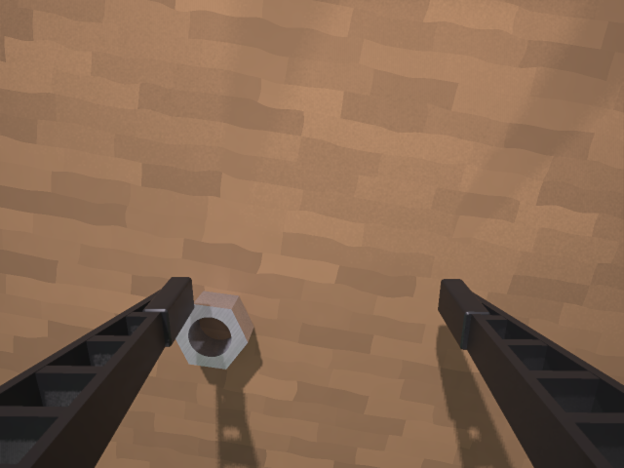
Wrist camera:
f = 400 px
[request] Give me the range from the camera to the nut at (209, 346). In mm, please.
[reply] ~163 mm
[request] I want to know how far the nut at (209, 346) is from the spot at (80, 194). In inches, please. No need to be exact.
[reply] ~3 in
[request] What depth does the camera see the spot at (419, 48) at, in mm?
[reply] ~140 mm
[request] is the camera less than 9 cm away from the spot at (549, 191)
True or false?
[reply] False
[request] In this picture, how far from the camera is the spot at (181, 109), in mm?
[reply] ~148 mm
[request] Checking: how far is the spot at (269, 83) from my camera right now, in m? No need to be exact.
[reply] ~0.14 m
